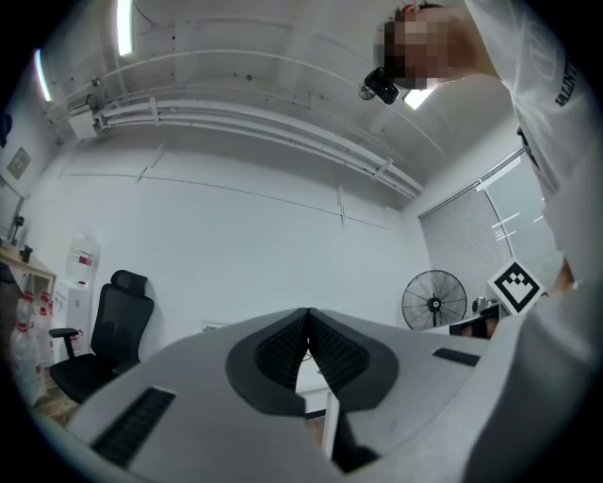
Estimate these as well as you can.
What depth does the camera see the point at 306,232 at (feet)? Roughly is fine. 5
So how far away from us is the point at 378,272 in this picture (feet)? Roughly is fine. 5
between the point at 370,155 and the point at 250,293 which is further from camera point at 370,155
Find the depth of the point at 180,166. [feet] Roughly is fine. 4
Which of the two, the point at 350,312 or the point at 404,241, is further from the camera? point at 404,241
